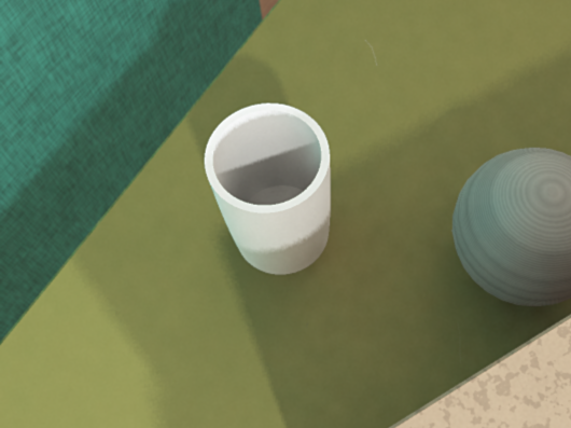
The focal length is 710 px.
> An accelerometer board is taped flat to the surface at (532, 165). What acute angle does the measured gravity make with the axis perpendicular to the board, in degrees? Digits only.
25
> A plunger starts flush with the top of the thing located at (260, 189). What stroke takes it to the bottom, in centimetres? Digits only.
5.4
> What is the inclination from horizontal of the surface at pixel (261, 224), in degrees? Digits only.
90
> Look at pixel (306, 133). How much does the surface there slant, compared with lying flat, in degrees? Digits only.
89
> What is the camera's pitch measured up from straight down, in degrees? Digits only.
25
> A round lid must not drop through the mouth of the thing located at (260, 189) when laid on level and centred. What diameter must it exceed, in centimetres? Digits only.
3.5
